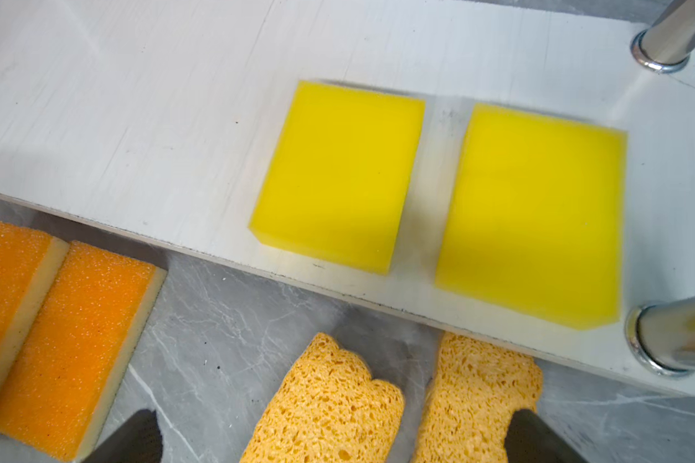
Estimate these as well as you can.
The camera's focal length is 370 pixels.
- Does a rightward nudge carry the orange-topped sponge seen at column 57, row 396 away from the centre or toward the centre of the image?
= toward the centre
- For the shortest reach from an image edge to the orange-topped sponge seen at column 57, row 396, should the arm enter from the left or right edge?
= left
